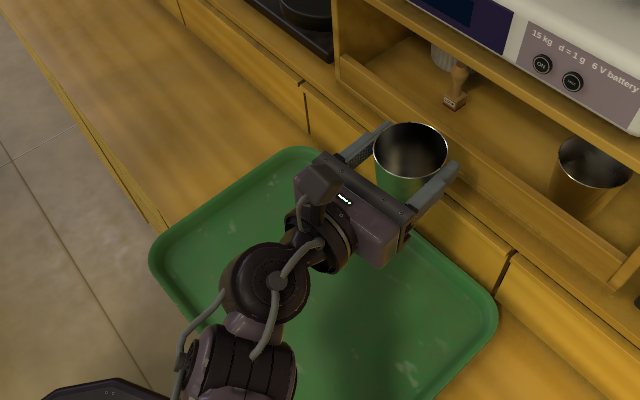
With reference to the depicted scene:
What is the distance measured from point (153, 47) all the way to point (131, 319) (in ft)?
2.743

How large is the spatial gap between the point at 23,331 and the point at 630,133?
64.52 inches

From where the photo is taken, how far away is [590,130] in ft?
1.457

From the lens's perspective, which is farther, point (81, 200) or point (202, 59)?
point (81, 200)

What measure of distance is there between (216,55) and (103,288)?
911mm

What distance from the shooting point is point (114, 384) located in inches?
45.66

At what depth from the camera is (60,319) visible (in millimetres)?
1543

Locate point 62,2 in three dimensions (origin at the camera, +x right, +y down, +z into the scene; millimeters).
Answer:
(-584, -448, 1178)

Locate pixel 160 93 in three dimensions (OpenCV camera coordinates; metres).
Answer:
(-0.301, -0.201, 0.983)

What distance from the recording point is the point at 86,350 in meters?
1.482

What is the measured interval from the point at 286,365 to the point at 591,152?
41.3 centimetres

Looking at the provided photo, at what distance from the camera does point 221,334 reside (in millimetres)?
399

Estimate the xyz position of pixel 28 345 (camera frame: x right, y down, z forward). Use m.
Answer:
(-0.843, 0.421, 1.503)

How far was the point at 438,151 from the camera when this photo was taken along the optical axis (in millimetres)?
538

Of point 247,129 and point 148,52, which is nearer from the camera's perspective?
point 247,129

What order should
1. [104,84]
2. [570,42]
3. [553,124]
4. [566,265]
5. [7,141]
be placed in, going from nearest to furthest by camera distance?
[570,42], [566,265], [553,124], [104,84], [7,141]

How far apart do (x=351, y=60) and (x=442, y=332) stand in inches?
14.92

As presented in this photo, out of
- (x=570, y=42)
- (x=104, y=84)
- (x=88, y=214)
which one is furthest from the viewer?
(x=88, y=214)

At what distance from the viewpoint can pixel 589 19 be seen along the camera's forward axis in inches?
16.29

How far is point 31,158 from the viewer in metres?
1.921

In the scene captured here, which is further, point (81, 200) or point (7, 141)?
point (7, 141)

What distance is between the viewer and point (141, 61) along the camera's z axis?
1.040 meters

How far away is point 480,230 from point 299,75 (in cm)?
37.3
